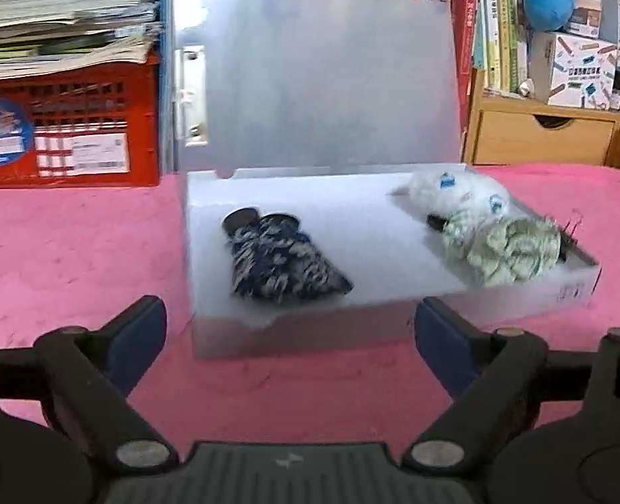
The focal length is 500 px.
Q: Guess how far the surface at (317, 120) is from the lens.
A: 50.0cm
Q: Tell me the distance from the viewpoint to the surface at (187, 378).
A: 27.3cm
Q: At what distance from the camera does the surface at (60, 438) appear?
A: 6.1cm
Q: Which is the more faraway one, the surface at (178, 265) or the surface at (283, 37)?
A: the surface at (283, 37)
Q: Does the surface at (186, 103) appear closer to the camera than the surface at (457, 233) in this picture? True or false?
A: false
